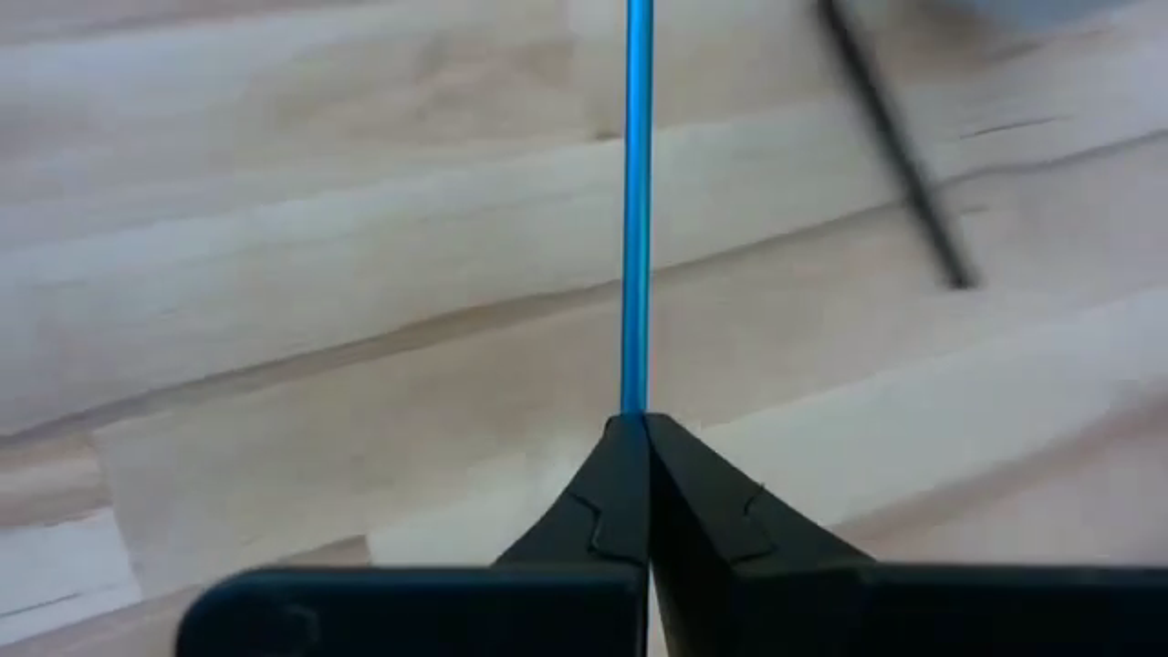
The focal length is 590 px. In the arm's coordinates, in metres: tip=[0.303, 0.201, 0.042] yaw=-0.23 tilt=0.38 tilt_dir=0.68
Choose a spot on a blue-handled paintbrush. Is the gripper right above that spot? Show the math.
Blue-handled paintbrush: pixel (636, 201)
Going straight down, the gripper lands at: (577, 392)
Error right in the image ~ -0.003 m
Error up in the image ~ 0.042 m
Image right, in the arm's axes = (cos(yaw), sin(yaw)) = (cos(-0.23), sin(-0.23)) = (0.974, -0.228)
Image up, in the arm's axes = (-sin(yaw), cos(yaw)) = (0.228, 0.974)
Move = error right * image right + error up * image up = -0.003 * (0.974, -0.228) + 0.042 * (0.228, 0.974) = (0.007, 0.042) m
New position = tip + move = (0.303, 0.201) + (0.007, 0.042) = (0.310, 0.243) m
Distance to move = sqrt(0.007**2 + 0.042**2) = 0.043 m
Lined up (within 0.02 m)? 0.043 >= 0.02, so no
